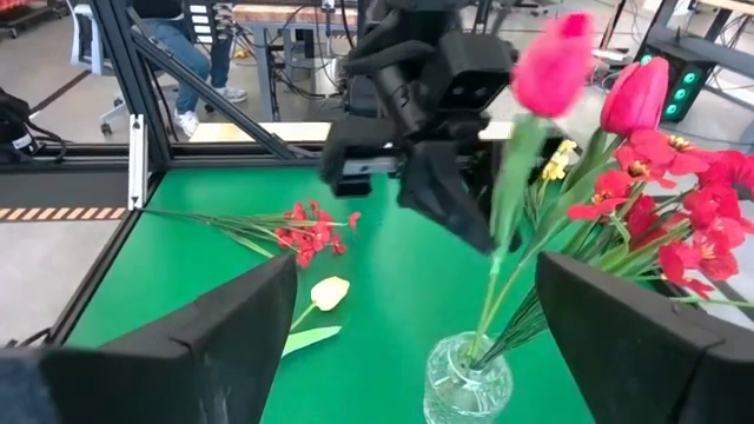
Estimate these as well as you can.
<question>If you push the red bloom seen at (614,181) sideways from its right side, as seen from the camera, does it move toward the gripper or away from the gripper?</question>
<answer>toward the gripper</answer>
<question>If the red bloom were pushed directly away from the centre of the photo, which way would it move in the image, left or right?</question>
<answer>right</answer>
